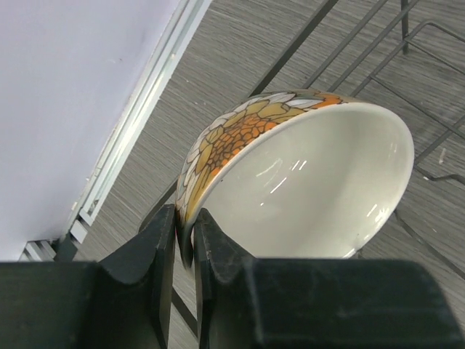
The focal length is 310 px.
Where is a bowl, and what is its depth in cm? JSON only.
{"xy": [298, 163], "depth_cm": 17.1}
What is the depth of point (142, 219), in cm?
34.3
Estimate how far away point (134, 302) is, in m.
0.049
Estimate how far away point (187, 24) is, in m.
0.334
